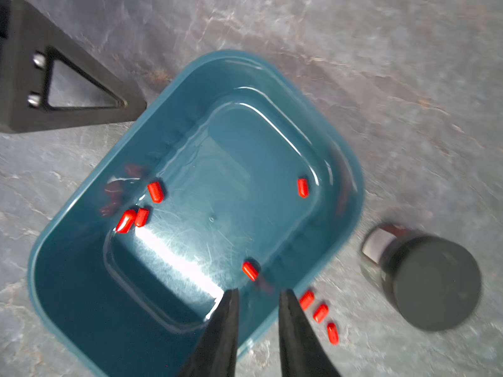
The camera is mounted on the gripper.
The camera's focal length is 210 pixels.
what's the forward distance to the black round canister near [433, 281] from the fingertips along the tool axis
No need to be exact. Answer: 5 cm
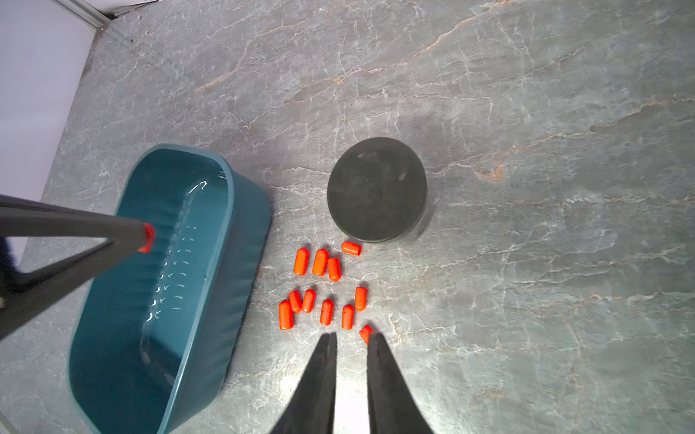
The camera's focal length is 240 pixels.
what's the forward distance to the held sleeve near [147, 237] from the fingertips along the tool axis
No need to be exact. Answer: 7 cm
